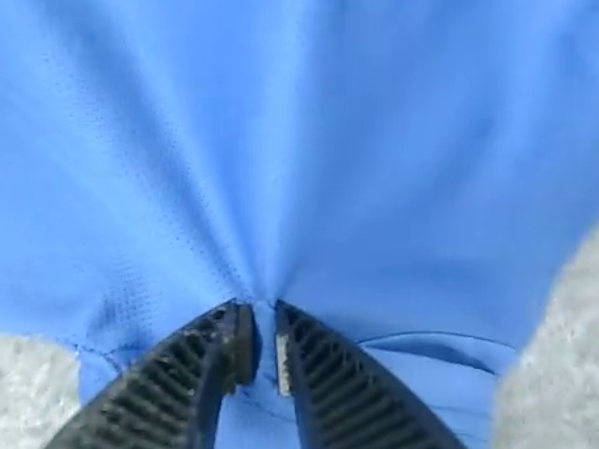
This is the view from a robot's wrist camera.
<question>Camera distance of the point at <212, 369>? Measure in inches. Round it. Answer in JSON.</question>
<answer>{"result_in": 4}</answer>
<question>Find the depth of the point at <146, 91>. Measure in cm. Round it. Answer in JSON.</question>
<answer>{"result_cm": 15}</answer>
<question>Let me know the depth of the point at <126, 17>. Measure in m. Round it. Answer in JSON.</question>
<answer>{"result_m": 0.15}</answer>
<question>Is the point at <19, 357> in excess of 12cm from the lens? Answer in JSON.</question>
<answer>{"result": true}</answer>
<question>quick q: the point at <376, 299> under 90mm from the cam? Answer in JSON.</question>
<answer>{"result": false}</answer>
